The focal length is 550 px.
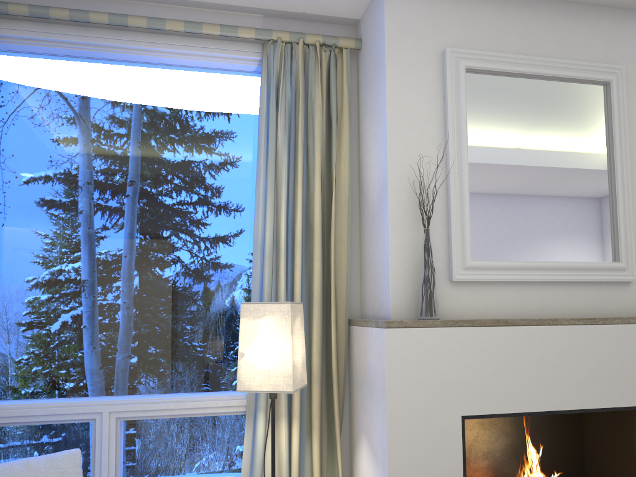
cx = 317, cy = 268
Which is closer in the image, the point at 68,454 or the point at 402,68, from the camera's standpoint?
the point at 68,454

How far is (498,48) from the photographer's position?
229 centimetres

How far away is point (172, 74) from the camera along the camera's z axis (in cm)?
245

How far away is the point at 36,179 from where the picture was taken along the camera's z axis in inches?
90.3

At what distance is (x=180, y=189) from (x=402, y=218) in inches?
38.9

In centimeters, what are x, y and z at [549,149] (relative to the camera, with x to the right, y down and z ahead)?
(97, -50, 230)

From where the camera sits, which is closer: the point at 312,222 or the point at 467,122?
the point at 467,122

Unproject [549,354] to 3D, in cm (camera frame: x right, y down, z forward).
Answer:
(89, 33, 212)

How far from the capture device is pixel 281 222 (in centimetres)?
233

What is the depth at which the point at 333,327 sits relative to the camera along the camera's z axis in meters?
2.34

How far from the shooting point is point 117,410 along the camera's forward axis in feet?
7.28

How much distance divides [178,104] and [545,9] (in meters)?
1.64

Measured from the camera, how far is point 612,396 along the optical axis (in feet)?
7.11

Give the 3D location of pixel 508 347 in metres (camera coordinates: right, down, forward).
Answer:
(0.72, 0.30, 2.09)

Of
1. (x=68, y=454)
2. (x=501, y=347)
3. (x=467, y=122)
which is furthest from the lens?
(x=467, y=122)

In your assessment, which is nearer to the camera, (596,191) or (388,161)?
(388,161)

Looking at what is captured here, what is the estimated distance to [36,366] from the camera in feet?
7.34

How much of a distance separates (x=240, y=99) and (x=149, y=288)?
0.95 metres

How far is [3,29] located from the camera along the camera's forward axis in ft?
7.30

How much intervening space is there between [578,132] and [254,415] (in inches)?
71.6

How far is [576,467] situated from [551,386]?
2.56 ft

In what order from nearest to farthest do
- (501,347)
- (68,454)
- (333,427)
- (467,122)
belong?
(68,454) → (501,347) → (467,122) → (333,427)

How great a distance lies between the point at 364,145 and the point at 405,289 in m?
0.71
